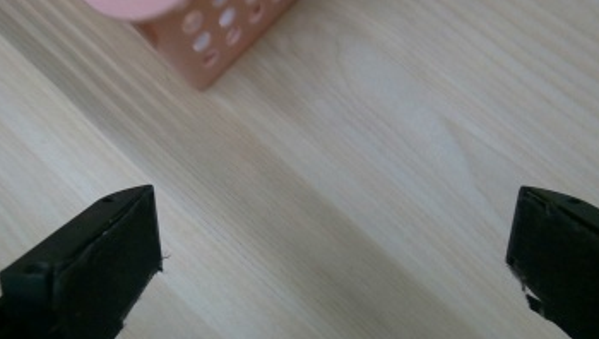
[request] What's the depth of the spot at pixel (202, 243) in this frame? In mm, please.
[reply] 177 millimeters.
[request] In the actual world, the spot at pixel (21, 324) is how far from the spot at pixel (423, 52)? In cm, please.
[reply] 19.1 centimeters.
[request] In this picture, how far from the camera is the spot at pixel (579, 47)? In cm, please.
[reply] 19.0 centimeters.
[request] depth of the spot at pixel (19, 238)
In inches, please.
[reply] 7.0 inches.
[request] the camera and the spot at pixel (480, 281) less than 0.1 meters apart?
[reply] No.
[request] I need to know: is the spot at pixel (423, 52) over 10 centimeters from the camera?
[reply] Yes.
